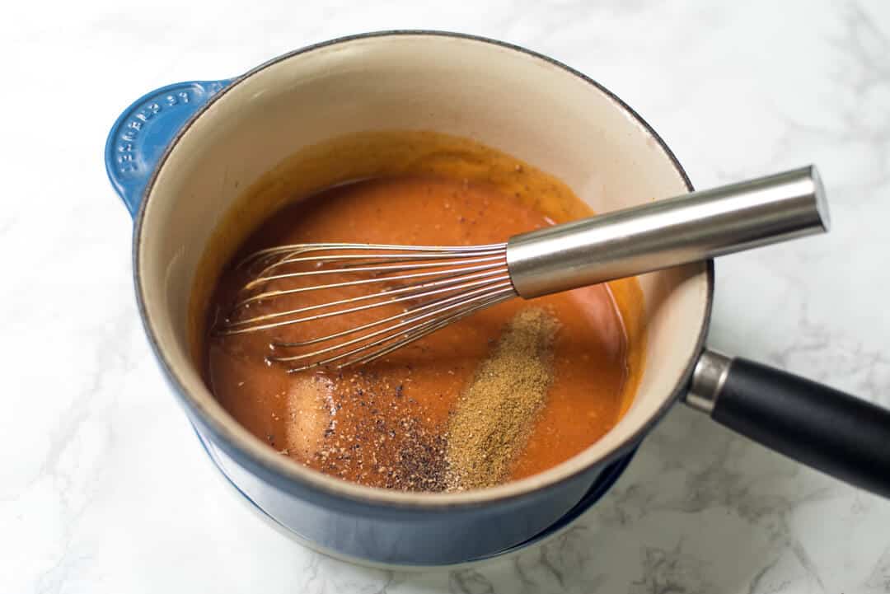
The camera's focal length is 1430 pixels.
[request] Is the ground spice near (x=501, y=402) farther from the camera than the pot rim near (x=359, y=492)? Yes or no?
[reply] yes
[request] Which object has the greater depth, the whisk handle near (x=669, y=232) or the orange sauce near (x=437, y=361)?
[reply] orange sauce
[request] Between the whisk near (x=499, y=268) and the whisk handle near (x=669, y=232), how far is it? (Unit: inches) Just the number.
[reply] 3
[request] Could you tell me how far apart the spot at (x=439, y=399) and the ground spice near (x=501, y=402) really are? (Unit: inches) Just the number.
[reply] 1
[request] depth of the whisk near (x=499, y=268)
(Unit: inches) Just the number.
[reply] 20
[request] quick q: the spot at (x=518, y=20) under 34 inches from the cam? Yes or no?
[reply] yes
